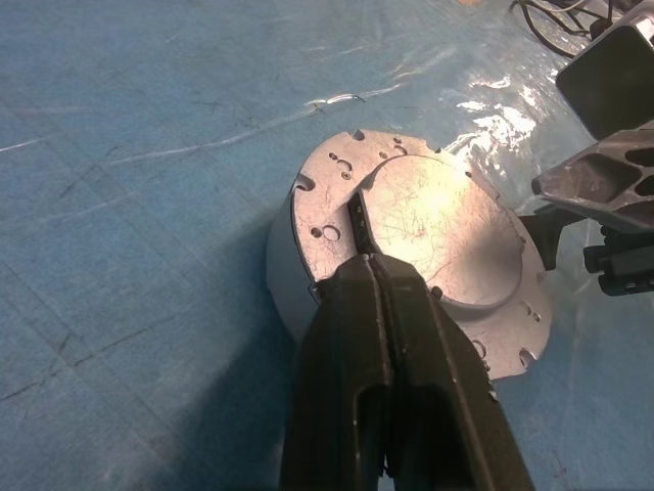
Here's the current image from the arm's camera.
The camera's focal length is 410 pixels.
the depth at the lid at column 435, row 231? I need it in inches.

5

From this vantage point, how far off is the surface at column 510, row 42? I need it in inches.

19

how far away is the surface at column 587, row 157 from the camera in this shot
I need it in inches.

6

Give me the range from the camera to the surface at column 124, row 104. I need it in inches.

6

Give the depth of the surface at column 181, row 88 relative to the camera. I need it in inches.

7

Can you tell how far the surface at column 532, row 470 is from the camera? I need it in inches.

6

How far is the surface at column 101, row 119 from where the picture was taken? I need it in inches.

6

